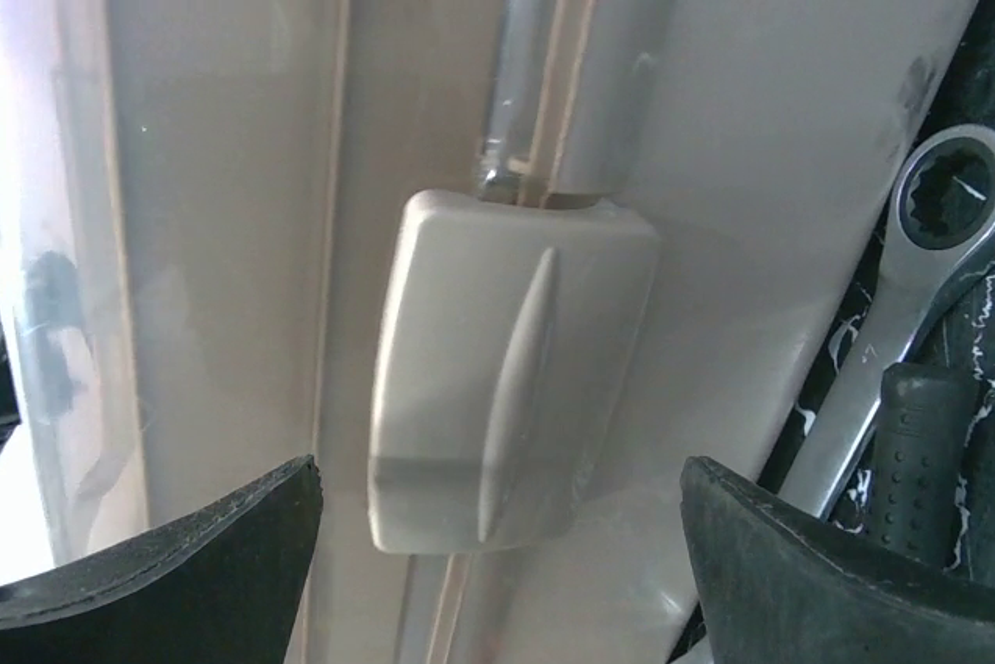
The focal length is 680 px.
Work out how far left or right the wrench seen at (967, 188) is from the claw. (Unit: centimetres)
11.3 cm right

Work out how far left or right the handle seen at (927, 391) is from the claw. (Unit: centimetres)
10.2 cm right

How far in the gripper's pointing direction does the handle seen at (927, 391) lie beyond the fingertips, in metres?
about 0.018 m

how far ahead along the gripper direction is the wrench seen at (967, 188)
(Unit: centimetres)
about 5.6 cm

